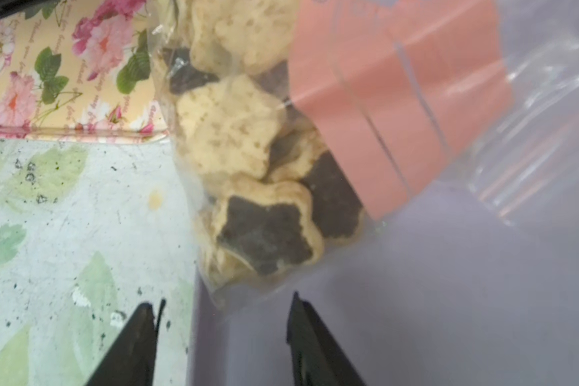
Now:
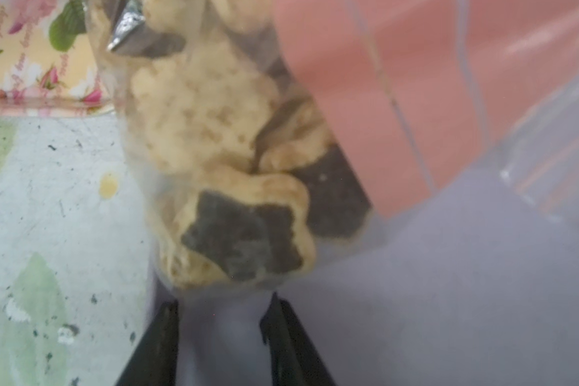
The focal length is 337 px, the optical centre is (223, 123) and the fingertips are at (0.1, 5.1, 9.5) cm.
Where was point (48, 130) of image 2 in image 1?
[112, 155]
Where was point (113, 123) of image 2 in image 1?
[161, 150]
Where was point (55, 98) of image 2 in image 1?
[118, 130]
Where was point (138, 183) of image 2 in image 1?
[180, 197]
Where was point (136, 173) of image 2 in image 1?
[178, 188]
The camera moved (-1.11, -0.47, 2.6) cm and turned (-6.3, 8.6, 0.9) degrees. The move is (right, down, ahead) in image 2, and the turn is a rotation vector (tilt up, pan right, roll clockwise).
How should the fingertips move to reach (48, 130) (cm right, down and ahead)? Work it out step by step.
Match in image 1: (112, 155)
Lens distortion: small
Without the rotation = (112, 155) rotated by (6.3, -8.6, -0.9) degrees = (53, 121)
Parallax in y = 121 - 130 = -9 px, too small to triangulate
Estimated depth ~ 13.1 cm
Right of the camera = (x - centre x) * depth / focal length = (48 - 223) * 13.1 / 337 = -6.8 cm
Down from the camera = (y - centre y) * depth / focal length = (130 - 123) * 13.1 / 337 = 0.3 cm
Offset = (right, down, depth) - fingertips = (-6.8, 0.3, 13.1) - (0.1, 5.1, 9.5) = (-6.9, -4.8, 3.6) cm
Between the fingers? no
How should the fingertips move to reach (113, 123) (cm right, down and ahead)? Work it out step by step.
Match in image 1: (161, 150)
Lens distortion: small
Without the rotation = (161, 150) rotated by (6.3, -8.6, -0.9) degrees = (107, 115)
Parallax in y = 115 - 123 = -8 px, too small to triangulate
Estimated depth ~ 12.6 cm
Right of the camera = (x - centre x) * depth / focal length = (113 - 223) * 12.6 / 337 = -4.1 cm
Down from the camera = (y - centre y) * depth / focal length = (123 - 123) * 12.6 / 337 = 0.0 cm
Offset = (right, down, depth) - fingertips = (-4.1, 0.0, 12.6) - (0.1, 5.1, 9.5) = (-4.2, -5.1, 3.1) cm
Between the fingers? no
